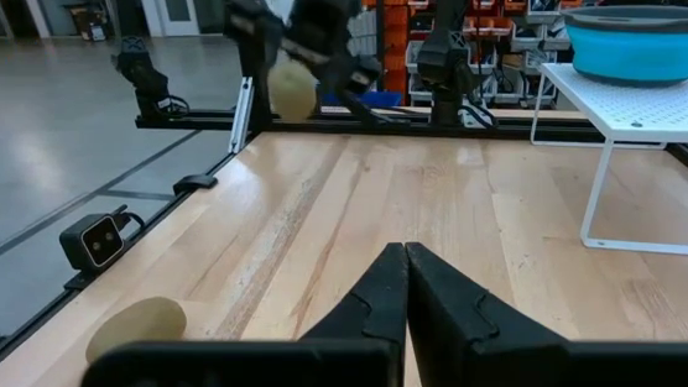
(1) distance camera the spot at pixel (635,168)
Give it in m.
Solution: 0.58
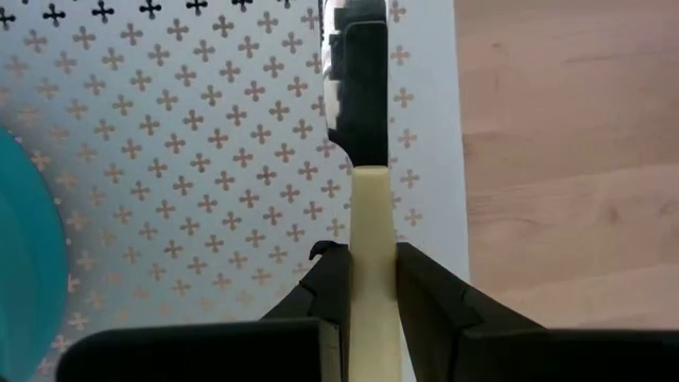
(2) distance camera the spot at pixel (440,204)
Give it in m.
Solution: 0.14
